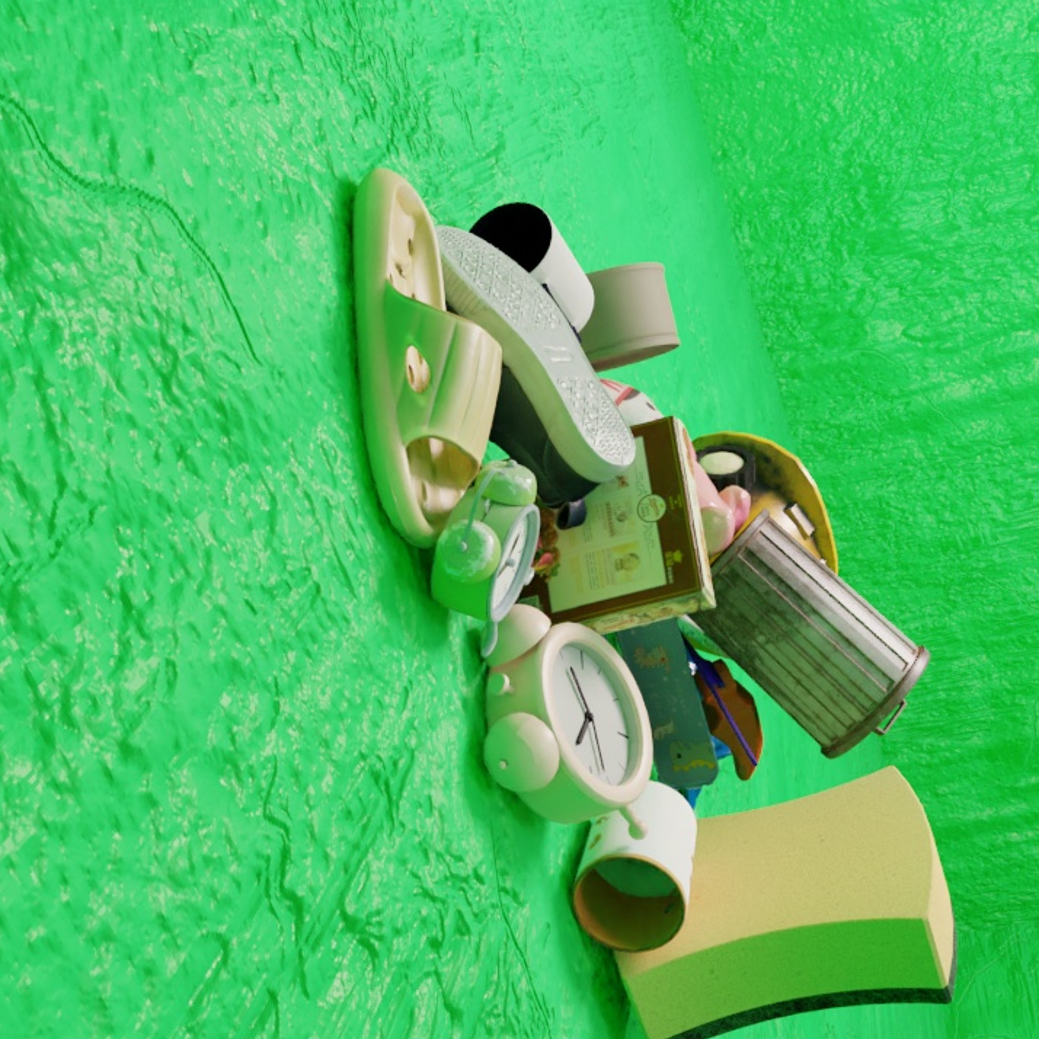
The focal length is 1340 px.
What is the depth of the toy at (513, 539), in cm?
94.2
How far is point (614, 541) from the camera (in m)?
0.969
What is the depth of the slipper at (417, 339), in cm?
85.1
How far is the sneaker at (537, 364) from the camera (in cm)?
96.9
